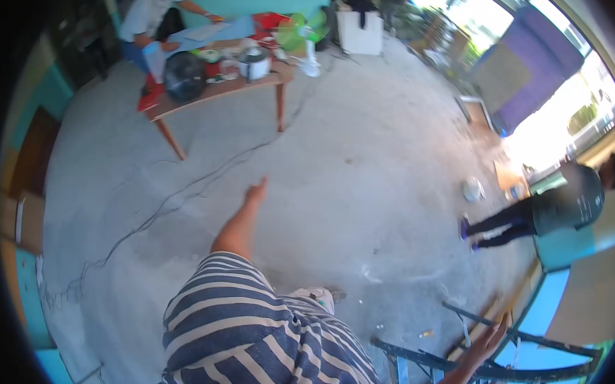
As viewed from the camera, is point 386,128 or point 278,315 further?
point 386,128

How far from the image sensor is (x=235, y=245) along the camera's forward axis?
39.2 cm

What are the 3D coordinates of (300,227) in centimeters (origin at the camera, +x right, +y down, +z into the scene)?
(-4.4, 23.5, 139.3)

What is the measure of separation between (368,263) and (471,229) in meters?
1.028

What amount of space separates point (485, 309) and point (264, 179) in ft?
6.984

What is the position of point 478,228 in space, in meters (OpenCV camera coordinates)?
(1.500, 0.313, 1.400)

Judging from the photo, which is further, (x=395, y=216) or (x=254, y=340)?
(x=395, y=216)

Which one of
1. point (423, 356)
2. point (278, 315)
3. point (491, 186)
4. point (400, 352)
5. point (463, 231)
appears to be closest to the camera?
point (278, 315)

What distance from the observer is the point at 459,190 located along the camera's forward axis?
5.284 ft

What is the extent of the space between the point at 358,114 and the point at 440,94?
4.620 feet

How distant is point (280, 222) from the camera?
1.387 m

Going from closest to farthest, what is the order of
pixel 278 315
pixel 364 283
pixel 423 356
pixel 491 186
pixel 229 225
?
pixel 278 315, pixel 229 225, pixel 423 356, pixel 364 283, pixel 491 186

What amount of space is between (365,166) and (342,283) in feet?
3.008

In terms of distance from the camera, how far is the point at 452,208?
1549 mm

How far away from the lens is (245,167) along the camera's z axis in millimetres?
1498

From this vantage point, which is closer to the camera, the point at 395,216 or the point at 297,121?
the point at 395,216

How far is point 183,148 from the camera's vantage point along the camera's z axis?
139.8cm

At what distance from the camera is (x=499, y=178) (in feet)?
5.721

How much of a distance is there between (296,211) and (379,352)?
116.4 centimetres

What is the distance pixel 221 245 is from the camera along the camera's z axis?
37.4cm

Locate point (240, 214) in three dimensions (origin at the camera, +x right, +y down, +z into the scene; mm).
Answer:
(-167, 54, 508)

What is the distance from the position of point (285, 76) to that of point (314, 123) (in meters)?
0.692

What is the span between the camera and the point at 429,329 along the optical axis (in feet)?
3.923
